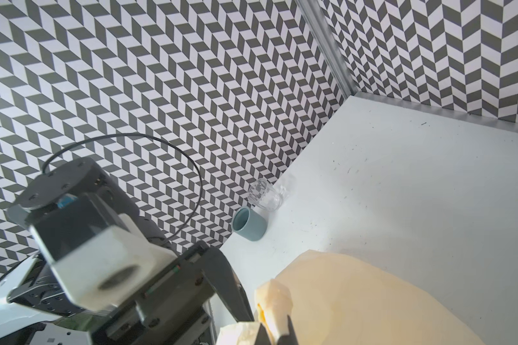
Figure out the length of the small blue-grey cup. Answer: I'd say 10.2 centimetres.
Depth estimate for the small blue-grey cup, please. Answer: Somewhere near 58.0 centimetres.
